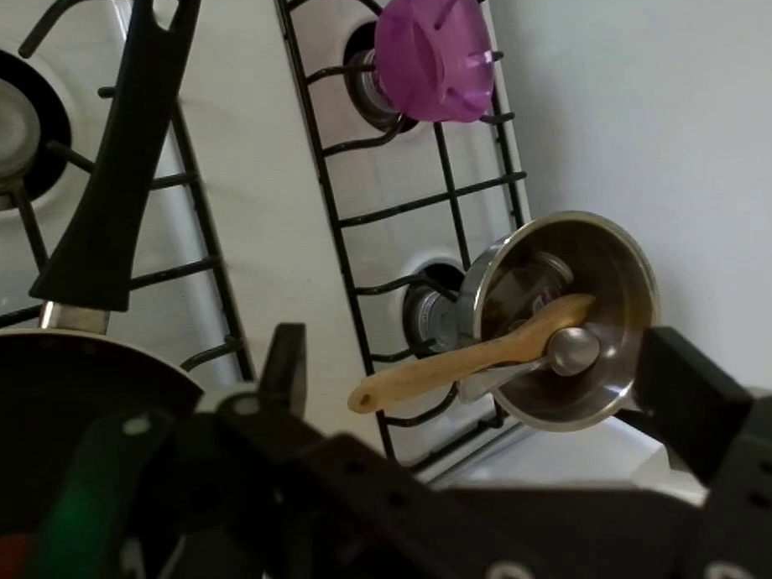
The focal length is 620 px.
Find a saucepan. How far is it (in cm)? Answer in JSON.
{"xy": [624, 290], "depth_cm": 53.0}
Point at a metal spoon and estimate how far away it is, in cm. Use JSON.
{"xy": [573, 351], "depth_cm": 53.4}
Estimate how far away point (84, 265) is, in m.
0.312
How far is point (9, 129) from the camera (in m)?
0.373
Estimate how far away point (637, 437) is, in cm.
58.3
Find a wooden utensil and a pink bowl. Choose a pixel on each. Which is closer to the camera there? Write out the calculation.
Wooden utensil: pixel (427, 375), depth ≈ 39.3 cm
Pink bowl: pixel (431, 59), depth ≈ 48.9 cm
Comparison: 39.3 < 48.9
Closer to the camera: wooden utensil
